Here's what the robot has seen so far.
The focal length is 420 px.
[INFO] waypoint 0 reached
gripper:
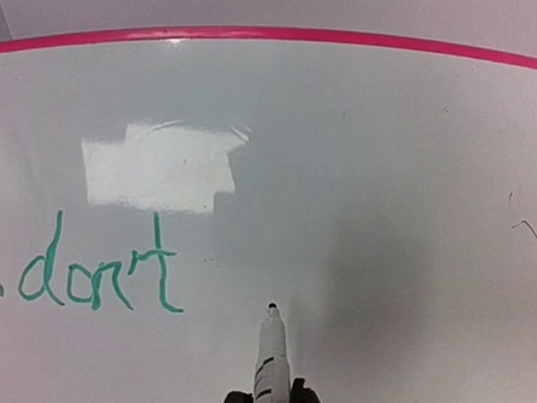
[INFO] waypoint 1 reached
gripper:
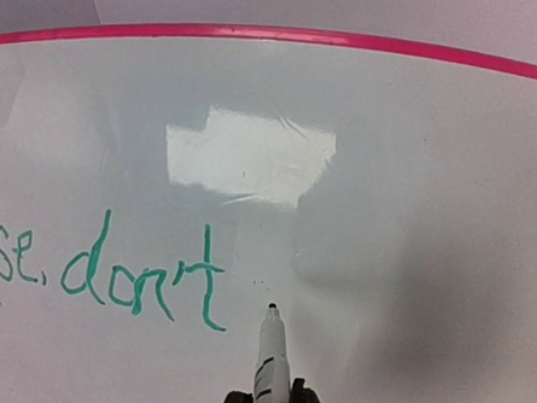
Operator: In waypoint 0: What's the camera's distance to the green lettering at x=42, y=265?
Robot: The camera depth at the green lettering at x=42, y=265 is 0.185 meters.
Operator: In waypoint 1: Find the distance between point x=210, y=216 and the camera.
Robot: As far as I can tell, point x=210, y=216 is 0.167 meters from the camera.
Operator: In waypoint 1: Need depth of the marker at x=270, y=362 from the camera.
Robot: The distance from the camera to the marker at x=270, y=362 is 0.102 meters.
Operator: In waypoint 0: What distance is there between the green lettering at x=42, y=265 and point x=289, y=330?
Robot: Taking depth into account, the green lettering at x=42, y=265 and point x=289, y=330 are 0.125 meters apart.
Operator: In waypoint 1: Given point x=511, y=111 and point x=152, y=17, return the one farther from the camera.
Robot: Ranking point x=511, y=111 and point x=152, y=17 by depth, the farther comes out as point x=152, y=17.
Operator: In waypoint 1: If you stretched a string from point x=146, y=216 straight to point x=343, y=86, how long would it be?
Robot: distance from point x=146, y=216 to point x=343, y=86 is roughly 0.097 meters
